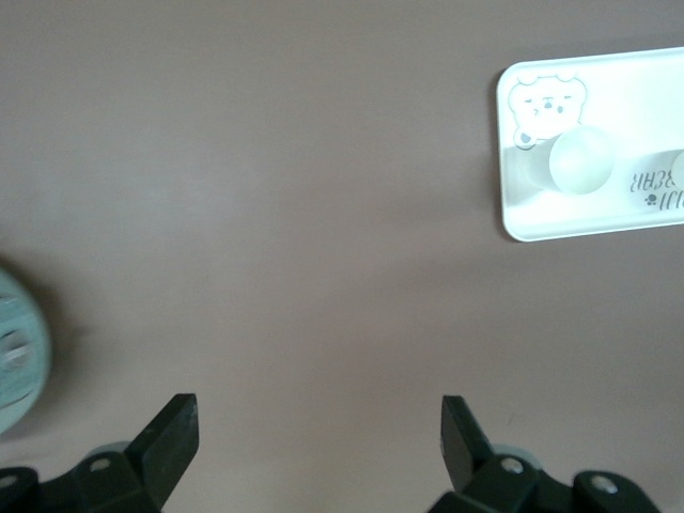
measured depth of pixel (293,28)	48.9 centimetres
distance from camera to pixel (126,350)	53.5 centimetres
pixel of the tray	(609,218)
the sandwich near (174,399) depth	no sandwich in view
